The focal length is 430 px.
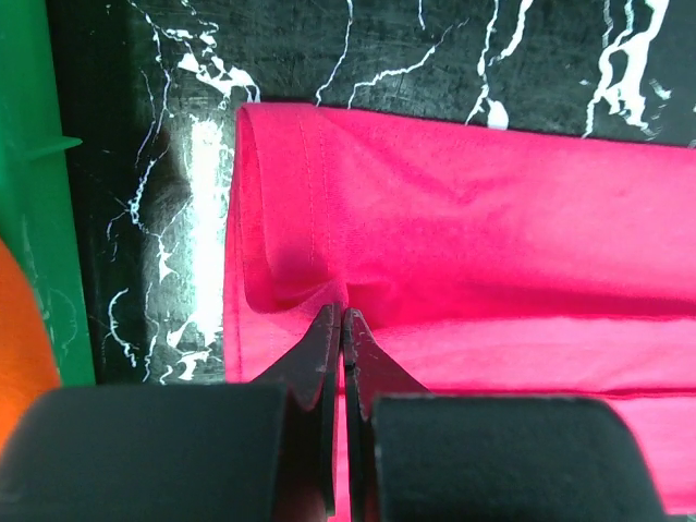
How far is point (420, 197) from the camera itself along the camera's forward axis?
177 millimetres

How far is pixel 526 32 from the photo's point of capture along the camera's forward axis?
160mm

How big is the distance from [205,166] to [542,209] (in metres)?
0.14

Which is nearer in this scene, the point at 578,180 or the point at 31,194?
the point at 31,194

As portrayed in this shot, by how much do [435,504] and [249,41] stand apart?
0.16 metres

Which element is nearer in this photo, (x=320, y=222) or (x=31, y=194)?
(x=31, y=194)

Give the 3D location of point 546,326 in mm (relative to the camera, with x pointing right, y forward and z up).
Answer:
(99, 210, -33)

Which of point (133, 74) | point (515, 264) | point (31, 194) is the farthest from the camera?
point (515, 264)

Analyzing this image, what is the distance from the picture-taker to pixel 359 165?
16.7 centimetres

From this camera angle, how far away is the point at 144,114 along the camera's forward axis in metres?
0.15

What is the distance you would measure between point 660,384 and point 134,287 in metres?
0.28

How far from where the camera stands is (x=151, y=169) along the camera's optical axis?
16.2 centimetres

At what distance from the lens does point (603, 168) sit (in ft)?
0.60

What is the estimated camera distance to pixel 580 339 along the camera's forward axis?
21.7 centimetres

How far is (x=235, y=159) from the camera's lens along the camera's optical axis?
0.532ft

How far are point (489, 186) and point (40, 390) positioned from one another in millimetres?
166

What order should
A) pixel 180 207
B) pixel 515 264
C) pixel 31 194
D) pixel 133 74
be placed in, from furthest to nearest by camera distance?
pixel 515 264 > pixel 180 207 > pixel 133 74 > pixel 31 194

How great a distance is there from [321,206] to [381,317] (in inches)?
2.42

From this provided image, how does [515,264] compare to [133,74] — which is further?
[515,264]

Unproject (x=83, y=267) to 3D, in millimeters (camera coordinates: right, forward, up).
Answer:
(-108, 173, -3)

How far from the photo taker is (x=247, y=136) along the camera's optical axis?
0.16 m

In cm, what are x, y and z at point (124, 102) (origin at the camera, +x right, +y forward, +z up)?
(-8.0, 15.2, 5.7)
